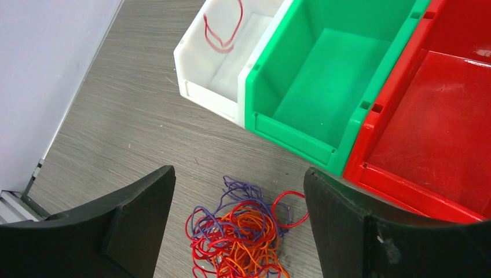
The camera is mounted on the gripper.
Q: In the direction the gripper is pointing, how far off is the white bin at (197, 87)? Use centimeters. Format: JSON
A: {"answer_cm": 18.5}
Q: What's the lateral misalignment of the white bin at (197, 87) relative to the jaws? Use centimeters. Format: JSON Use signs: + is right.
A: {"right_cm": -5.6}
